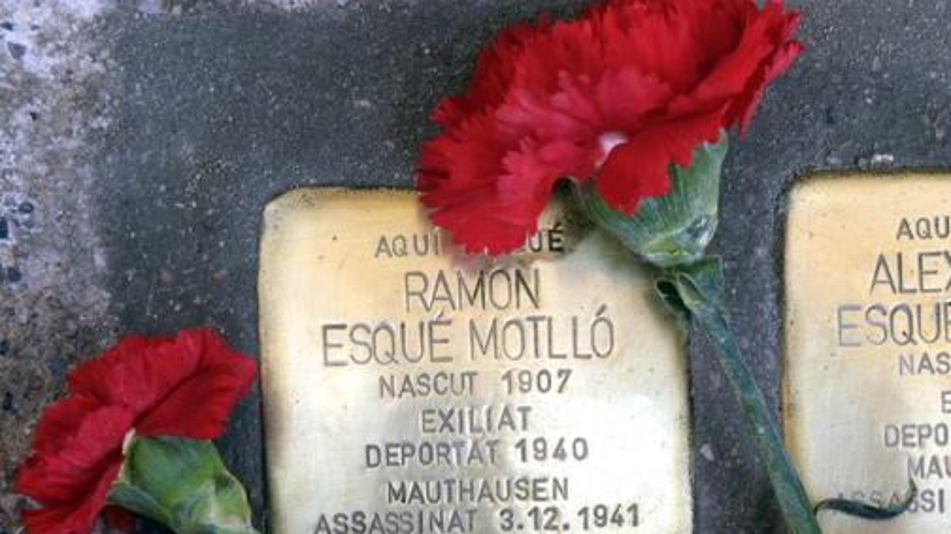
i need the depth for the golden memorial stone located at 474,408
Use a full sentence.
Relative to the camera, the golden memorial stone located at 474,408 sits at a depth of 55.8 cm.

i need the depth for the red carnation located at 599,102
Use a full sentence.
The red carnation located at 599,102 appears at a camera distance of 49.0 cm.

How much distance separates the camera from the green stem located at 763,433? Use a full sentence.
Measured from the camera, the green stem located at 763,433 is 52.4 cm away.

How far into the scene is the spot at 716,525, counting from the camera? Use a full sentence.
The distance from the camera to the spot at 716,525 is 56.3 cm.

